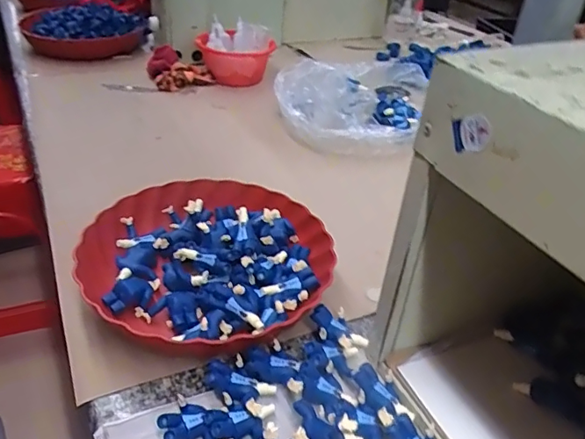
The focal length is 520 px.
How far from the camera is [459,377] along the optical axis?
1.463ft

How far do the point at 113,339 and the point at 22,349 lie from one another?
0.99 meters

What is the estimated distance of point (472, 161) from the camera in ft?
1.01

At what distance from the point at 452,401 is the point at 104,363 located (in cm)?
30.5

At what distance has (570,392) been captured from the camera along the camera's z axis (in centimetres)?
43.0

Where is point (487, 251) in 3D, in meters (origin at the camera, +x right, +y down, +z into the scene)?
(0.160, 0.026, 0.425)

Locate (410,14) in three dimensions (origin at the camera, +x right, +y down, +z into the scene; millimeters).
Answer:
(297, -515, 1303)

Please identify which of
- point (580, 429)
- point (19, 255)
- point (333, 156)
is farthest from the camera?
point (19, 255)

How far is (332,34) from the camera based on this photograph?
4.200 feet

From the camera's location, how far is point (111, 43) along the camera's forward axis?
1.01 metres

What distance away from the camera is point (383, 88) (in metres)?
0.92

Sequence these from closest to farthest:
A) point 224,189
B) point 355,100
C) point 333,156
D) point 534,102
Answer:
point 534,102
point 224,189
point 333,156
point 355,100

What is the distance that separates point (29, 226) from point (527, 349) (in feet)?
4.45

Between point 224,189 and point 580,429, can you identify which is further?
point 224,189

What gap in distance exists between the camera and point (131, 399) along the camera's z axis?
421mm

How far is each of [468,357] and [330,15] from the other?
0.99m

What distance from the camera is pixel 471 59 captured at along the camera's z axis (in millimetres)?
311

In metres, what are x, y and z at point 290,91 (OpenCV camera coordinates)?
(-0.004, -0.214, 0.869)

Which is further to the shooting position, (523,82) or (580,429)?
(580,429)

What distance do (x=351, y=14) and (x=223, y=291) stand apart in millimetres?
991

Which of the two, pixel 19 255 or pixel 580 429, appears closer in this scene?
pixel 580 429

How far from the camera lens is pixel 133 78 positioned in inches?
38.42

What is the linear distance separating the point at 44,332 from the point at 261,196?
0.93 meters
